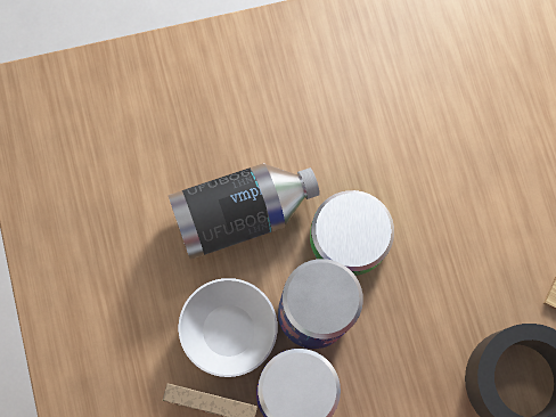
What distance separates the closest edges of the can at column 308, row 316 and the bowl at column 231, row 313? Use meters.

roughly 0.004 m

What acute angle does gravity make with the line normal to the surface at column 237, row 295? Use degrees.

roughly 48 degrees

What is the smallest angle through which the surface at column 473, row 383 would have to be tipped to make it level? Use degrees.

roughly 89 degrees

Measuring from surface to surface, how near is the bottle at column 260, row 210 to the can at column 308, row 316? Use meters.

roughly 0.053 m

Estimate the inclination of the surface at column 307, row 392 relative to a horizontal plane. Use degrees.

roughly 0 degrees

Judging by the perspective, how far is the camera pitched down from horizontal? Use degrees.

roughly 75 degrees

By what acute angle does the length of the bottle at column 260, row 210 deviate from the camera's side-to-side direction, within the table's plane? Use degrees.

roughly 20 degrees

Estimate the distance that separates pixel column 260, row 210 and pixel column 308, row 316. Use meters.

roughly 0.127 m

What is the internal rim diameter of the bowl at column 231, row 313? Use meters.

roughly 0.094 m

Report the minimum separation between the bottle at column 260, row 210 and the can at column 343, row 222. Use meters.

roughly 0.008 m

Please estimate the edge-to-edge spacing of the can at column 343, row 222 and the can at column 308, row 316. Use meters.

roughly 0.011 m

